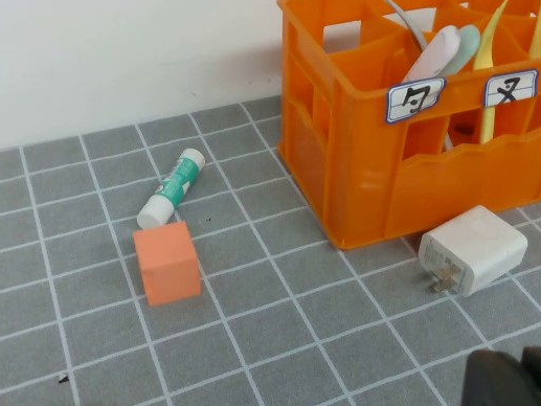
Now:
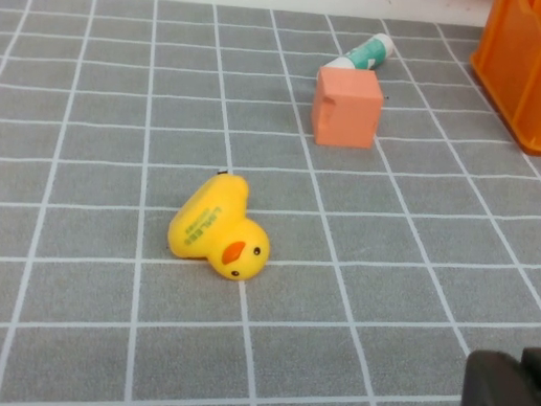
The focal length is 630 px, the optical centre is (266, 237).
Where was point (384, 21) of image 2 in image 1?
[193, 116]
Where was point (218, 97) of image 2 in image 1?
[44, 277]
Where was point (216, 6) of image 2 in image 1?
[23, 149]
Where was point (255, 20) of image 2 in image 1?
[66, 155]
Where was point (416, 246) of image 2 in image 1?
[257, 404]
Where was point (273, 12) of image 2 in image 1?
[83, 138]
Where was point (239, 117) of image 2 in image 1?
[69, 296]
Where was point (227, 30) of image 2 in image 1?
[40, 179]
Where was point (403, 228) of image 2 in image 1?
[243, 386]
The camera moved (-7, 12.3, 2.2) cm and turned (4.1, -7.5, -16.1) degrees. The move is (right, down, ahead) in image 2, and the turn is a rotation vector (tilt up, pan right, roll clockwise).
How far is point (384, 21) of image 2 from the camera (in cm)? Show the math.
In image 1: (193, 116)
Lens distortion: small
With the camera's turn undone = (193, 116) rotated by (-4.1, 7.5, 16.1) degrees = (305, 158)
Parallax in y = 158 - 21 = 137 px
Pixels from centre = 158 - 237 = -79 px
Depth = (focal length * move down - pixels from centre * move ahead) / parallax = (630 * 12.3 - (-79) * 2.2) / 137 = (7749 - (-173.8)) / 137 = 7922.8 / 137 = 57.8 cm
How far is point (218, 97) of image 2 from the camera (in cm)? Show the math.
In image 1: (44, 277)
Lens distortion: small
With the camera's turn undone = (44, 277) rotated by (-4.1, 7.5, 16.1) degrees = (123, 270)
Parallax in y = 270 - 97 = 173 px
Pixels from centre = 270 - 237 = 33 px
Depth = (focal length * move down - pixels from centre * move ahead) / parallax = (630 * 12.3 - 33 * 2.2) / 173 = (7749 - 72.6) / 173 = 7676.4 / 173 = 44.4 cm
